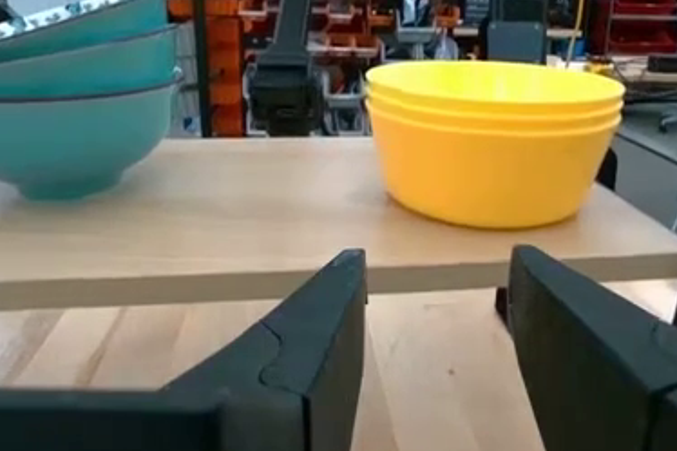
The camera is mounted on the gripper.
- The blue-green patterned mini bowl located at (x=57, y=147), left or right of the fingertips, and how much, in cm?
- Maybe 15.5 cm to the left.
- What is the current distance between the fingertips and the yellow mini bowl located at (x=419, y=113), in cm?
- The gap is 14.8 cm.
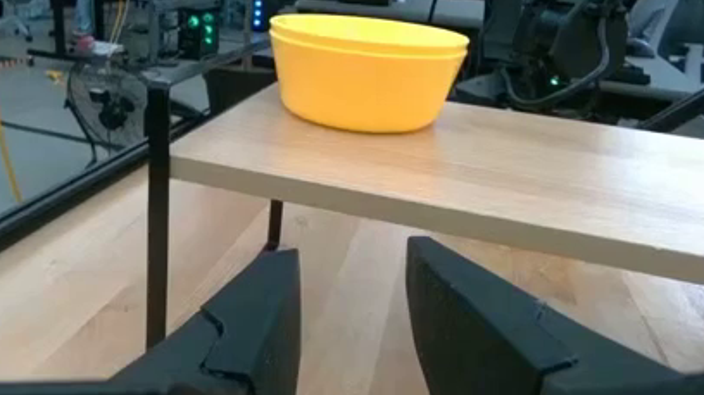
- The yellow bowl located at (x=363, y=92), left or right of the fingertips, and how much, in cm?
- Maybe 2.5 cm to the right.
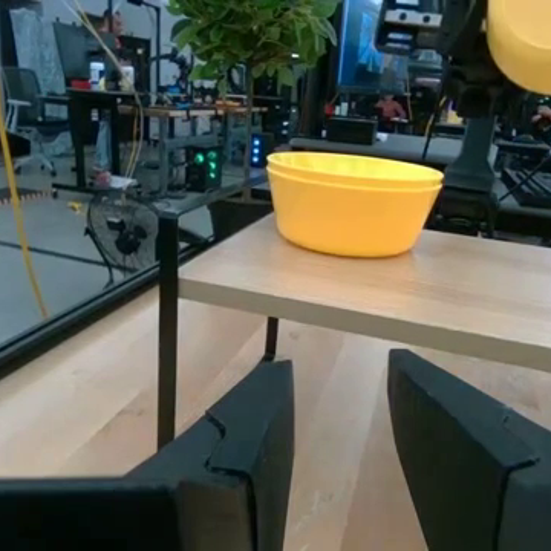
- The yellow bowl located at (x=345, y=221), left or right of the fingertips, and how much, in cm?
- Maybe 2.2 cm to the right.
